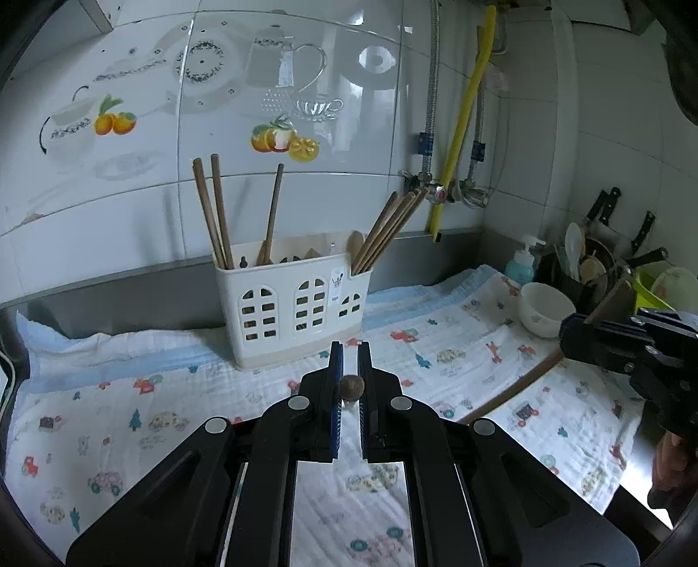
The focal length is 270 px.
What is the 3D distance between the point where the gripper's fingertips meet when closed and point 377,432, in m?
0.062

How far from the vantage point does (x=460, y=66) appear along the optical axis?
38.8 centimetres

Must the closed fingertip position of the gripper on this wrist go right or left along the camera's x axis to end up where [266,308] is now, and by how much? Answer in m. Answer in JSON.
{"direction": "left", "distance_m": 0.091}

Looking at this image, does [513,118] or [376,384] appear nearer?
[376,384]

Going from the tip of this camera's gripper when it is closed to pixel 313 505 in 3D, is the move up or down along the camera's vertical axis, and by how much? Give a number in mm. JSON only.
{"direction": "down", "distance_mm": 156}

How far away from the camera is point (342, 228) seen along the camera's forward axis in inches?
17.07

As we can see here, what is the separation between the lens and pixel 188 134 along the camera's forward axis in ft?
0.828

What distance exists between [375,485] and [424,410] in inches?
7.33

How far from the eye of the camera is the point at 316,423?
74 mm

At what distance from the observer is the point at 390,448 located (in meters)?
0.065

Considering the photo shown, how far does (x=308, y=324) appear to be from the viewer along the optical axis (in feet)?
1.053

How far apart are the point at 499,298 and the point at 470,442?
1.657ft

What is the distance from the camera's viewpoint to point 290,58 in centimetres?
26.5

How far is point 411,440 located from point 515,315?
49.9 cm

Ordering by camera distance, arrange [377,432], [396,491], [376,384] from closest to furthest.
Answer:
1. [377,432]
2. [376,384]
3. [396,491]

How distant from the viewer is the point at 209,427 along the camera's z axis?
63 millimetres

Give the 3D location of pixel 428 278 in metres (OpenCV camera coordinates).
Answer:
(0.163, -0.009, 0.559)

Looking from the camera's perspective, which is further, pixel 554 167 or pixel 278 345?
pixel 554 167

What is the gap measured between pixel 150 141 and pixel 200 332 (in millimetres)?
268

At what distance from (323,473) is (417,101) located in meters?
0.548

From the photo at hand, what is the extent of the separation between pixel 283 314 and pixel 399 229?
6.31 inches

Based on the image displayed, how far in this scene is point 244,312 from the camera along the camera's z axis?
268 mm

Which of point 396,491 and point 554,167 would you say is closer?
point 396,491

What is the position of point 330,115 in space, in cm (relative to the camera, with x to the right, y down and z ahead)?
(-3.0, -24.1, 33.5)

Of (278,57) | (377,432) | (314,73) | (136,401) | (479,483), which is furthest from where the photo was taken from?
(314,73)

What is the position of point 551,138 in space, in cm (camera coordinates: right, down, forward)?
(43.5, -31.2, 40.1)

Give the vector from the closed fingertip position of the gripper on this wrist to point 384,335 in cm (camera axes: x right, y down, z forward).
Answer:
(5.0, 4.6, 26.8)
